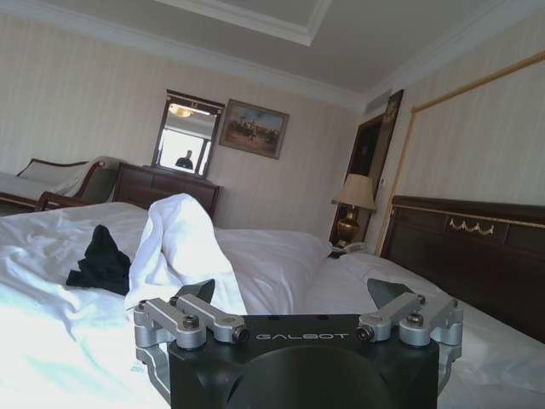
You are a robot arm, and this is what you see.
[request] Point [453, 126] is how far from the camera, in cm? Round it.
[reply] Roughly 224 centimetres.
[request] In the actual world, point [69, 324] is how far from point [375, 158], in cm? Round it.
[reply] Roughly 320 centimetres.
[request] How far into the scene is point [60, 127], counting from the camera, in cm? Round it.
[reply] Roughly 399 centimetres.
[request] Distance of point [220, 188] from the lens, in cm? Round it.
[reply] Roughly 382 centimetres.
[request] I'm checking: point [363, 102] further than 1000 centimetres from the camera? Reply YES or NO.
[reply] NO.
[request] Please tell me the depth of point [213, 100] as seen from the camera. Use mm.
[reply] Roughly 4136 millimetres.
